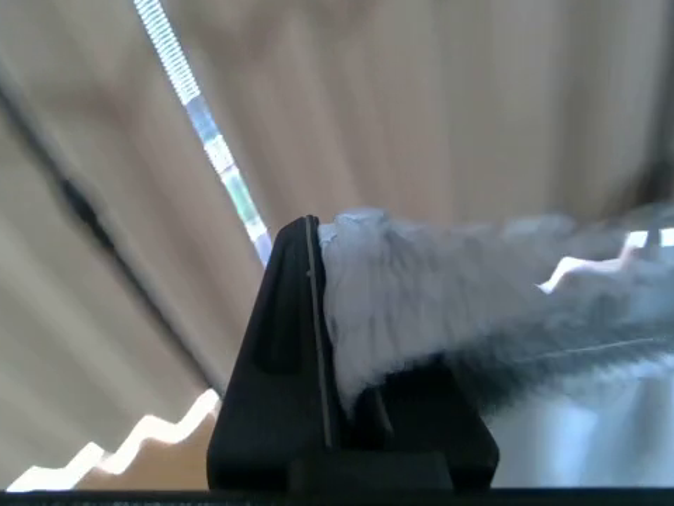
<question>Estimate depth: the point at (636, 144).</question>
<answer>about 98.9 centimeters</answer>
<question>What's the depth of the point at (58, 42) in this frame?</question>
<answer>about 60.9 centimeters</answer>
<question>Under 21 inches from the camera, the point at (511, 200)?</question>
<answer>no</answer>
